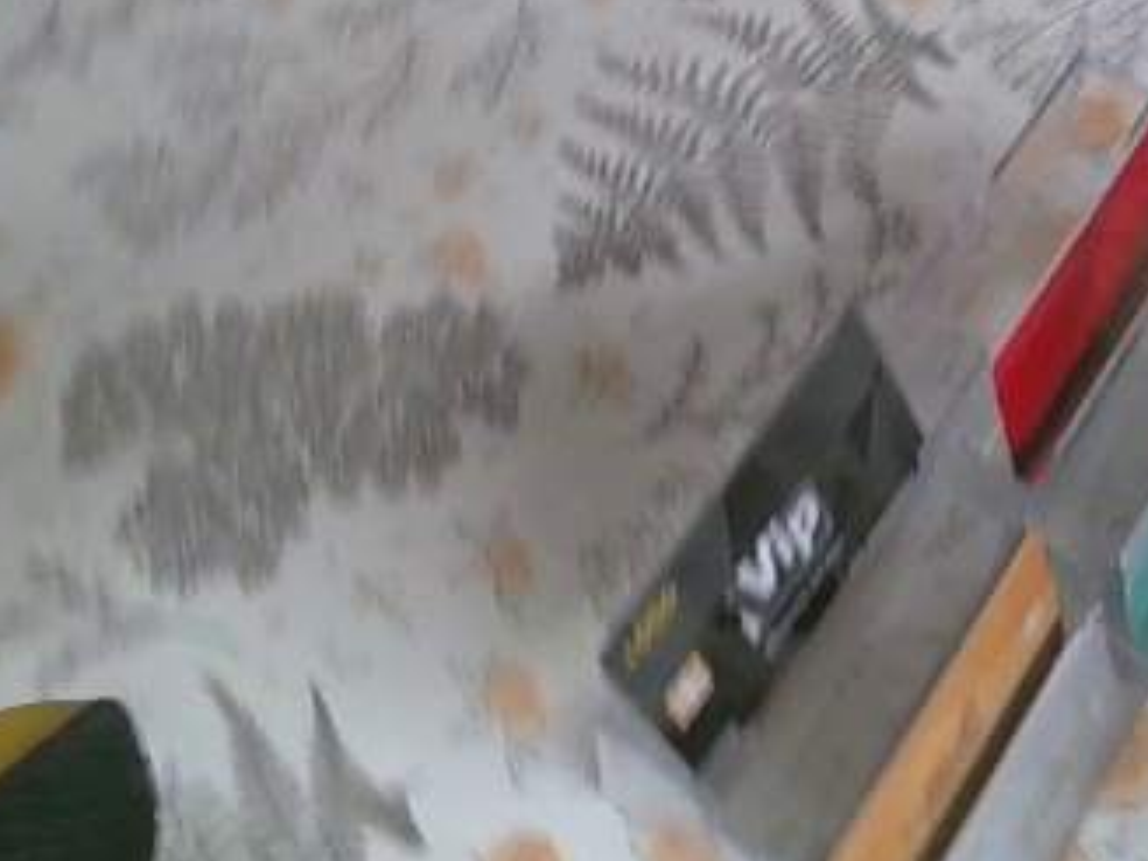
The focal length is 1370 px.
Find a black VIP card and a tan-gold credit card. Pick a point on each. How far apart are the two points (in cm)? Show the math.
Black VIP card: pixel (761, 565), depth ≈ 27.4 cm
Tan-gold credit card: pixel (939, 764), depth ≈ 28.1 cm
Difference in the image plane ≈ 5.7 cm
Depth difference = 28.1 - 27.4 = 0.7 cm
Straight-line distance = √(difference in the image plane² + depth difference²) = √(5.7² + 0.7²) = 5.7 cm
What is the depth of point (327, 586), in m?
0.362
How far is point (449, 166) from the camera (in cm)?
43.0
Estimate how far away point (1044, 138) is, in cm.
44.4
